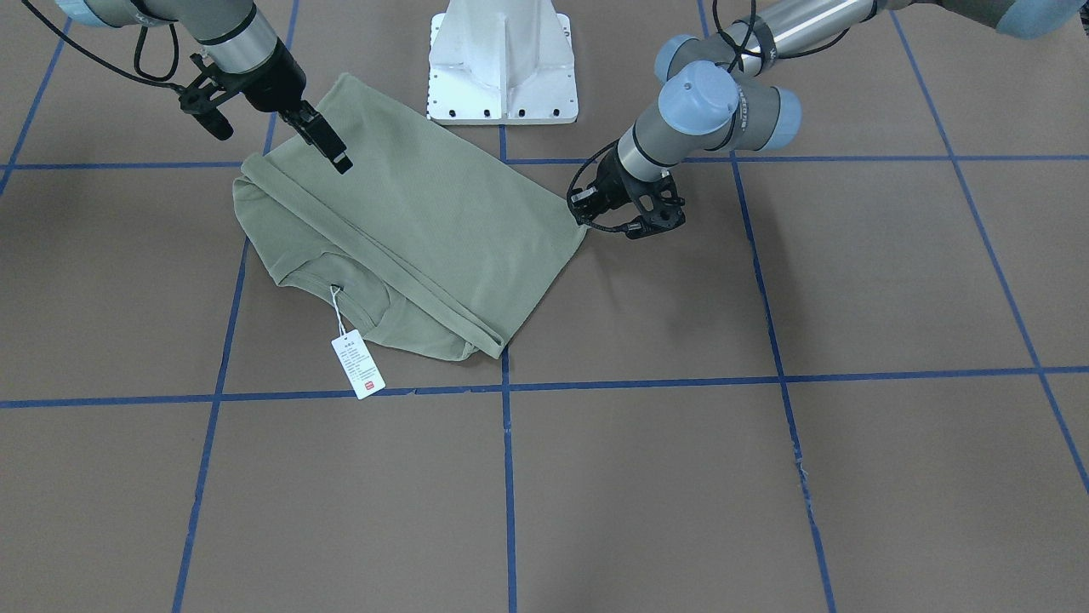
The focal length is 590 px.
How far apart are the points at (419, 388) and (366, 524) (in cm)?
18.7
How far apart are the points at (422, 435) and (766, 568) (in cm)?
48.0
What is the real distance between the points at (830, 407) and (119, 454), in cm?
97.6
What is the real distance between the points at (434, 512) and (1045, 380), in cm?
91.1
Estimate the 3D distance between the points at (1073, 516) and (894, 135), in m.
0.659
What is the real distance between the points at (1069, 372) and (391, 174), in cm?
108.7
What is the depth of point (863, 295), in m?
0.918
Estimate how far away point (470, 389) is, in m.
0.833
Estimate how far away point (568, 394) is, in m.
0.837
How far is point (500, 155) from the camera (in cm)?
100.2
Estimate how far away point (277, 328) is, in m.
0.852
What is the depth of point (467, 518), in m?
0.759
